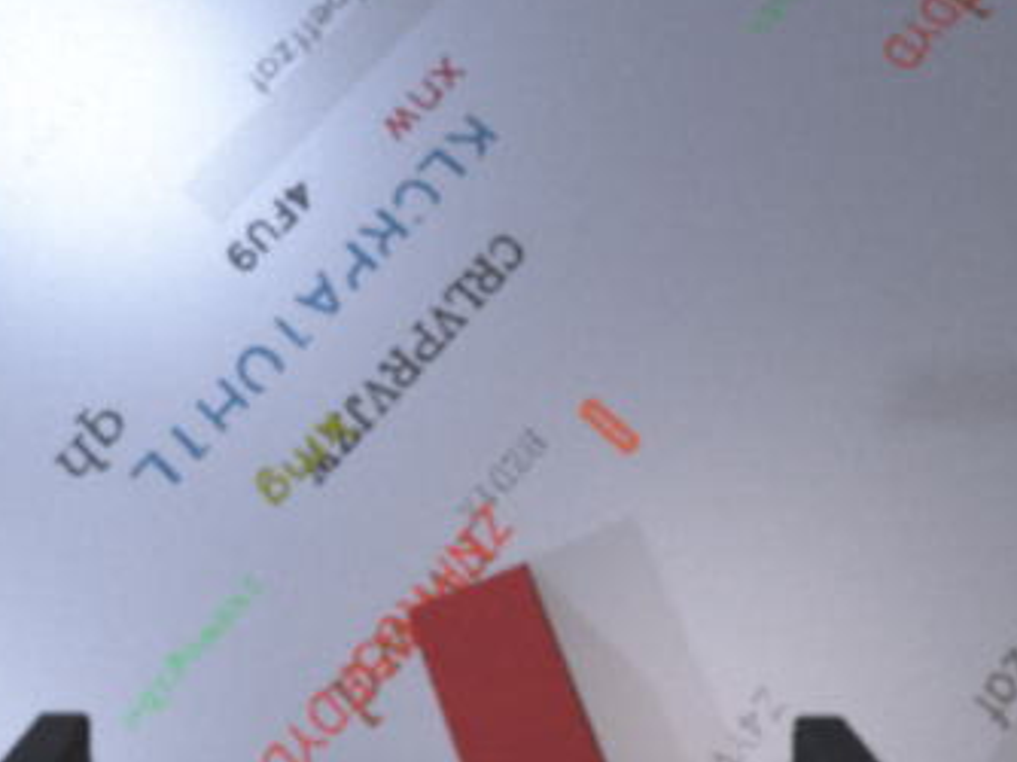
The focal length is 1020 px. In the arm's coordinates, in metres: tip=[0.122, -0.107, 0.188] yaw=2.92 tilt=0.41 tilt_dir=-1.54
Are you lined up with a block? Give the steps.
Block: pixel (516, 711)
Going straight down, the gripper lands at: (494, 661)
Error right in the picture ~ 0.006 m
Error up in the picture ~ -0.011 m
Picture right, in the arm's axes = (cos(yaw), sin(yaw)) = (cos(2.92), sin(2.92)) = (-0.976, 0.220)
Picture up, in the arm's axes = (-sin(yaw), cos(yaw)) = (-0.220, -0.976)
Move = error right * picture right + error up * picture up = 0.006 * (-0.976, 0.220) + (-0.011) * (-0.220, -0.976) = (-0.003, 0.012) m
New position = tip + move = (0.122, -0.107) + (-0.003, 0.012) = (0.119, -0.095) m
Length of the move = sqrt((-0.003)**2 + 0.012**2) = 0.012 m
Lined up (within 0.02 m)? 0.012 < 0.02, so yes
